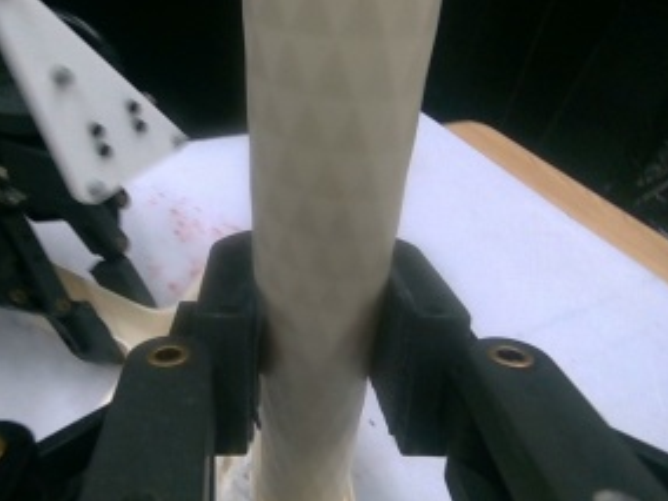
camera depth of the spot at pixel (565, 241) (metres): 0.42
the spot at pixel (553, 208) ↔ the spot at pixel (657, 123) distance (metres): 1.43
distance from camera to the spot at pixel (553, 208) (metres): 0.46
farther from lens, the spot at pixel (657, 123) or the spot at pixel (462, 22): spot at pixel (657, 123)
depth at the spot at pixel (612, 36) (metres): 1.27
